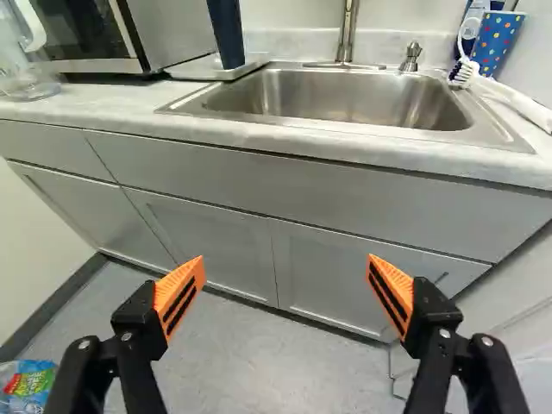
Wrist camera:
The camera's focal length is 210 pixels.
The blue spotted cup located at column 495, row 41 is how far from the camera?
The blue spotted cup located at column 495, row 41 sits about 47.2 cm away.
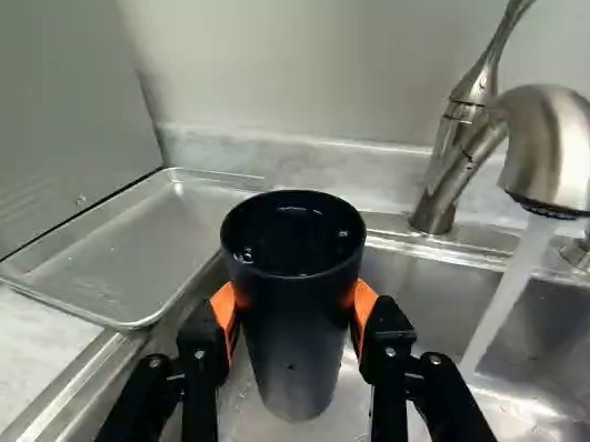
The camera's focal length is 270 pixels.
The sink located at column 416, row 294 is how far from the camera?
The sink located at column 416, row 294 sits about 38.1 cm away.
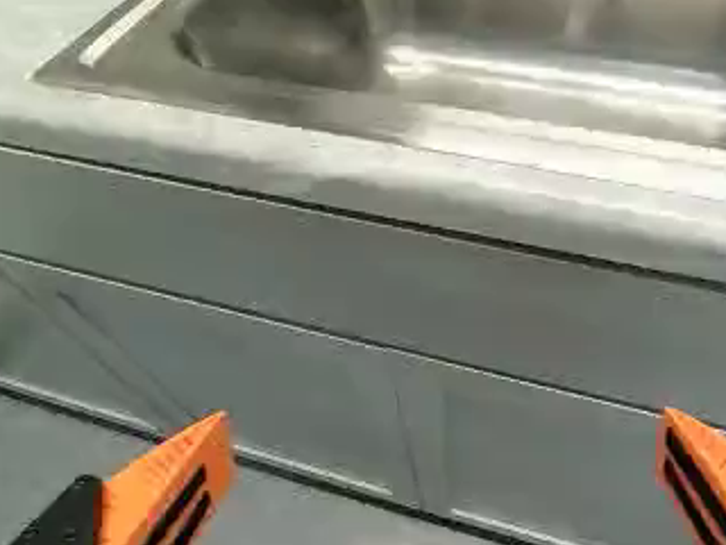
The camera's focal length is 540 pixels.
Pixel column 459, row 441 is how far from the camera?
Pixel column 459, row 441 sits about 62.2 cm away.
